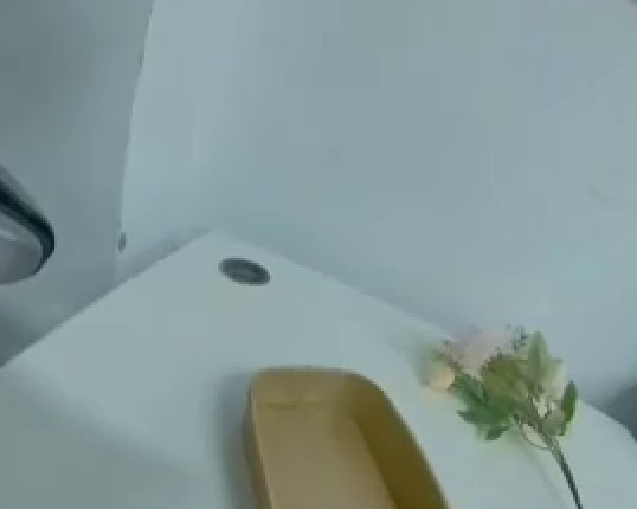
- Taking 90 cm as the threshold, is the spot at pixel [344, 207] beyond it from the camera? Yes or no?
- no
- Depth reading at the spot at pixel [275, 31]?
- 50.5 cm
- The spot at pixel [20, 228]: more than 5.5 cm from the lens or not? Yes or no?
- yes
- how far apart the spot at pixel [53, 268] and the spot at pixel [344, 207]
- 46.5 cm
- How far is the spot at pixel [20, 228] from the spot at pixel [275, 31]?
- 50.5 cm
- The spot at pixel [53, 268] — depth?
- 47.8 cm
